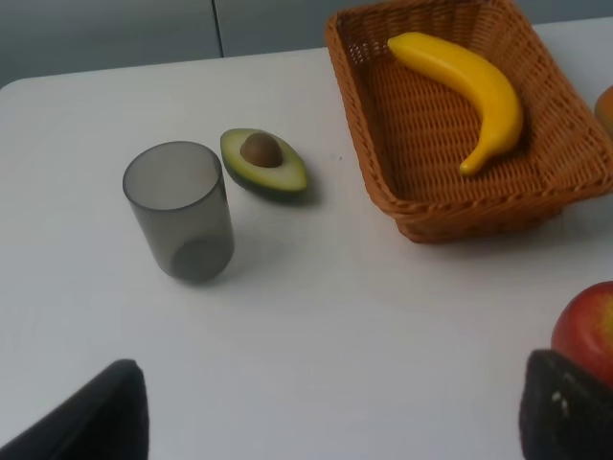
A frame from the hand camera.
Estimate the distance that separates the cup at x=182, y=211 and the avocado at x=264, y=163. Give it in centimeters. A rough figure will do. 13 centimeters
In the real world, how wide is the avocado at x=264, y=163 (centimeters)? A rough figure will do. 5 centimeters
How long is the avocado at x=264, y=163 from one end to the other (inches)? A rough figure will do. 3 inches
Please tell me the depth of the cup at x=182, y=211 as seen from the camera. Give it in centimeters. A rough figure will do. 40 centimeters
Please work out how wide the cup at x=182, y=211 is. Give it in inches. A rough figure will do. 3 inches
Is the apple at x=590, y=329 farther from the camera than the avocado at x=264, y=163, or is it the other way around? the avocado
